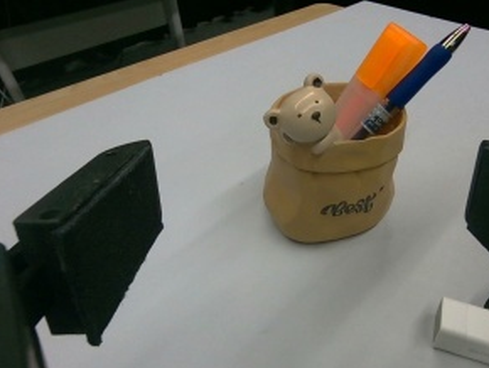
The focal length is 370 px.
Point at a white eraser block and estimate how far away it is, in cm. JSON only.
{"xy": [488, 336], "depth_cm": 16.9}
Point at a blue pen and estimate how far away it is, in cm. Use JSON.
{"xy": [439, 54], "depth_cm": 19.3}
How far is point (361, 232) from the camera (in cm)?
23.7
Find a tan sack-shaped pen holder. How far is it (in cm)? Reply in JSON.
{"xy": [329, 189], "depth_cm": 20.4}
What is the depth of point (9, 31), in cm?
141.6
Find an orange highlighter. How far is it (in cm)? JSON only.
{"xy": [398, 49], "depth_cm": 19.8}
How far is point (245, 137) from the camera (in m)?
0.329
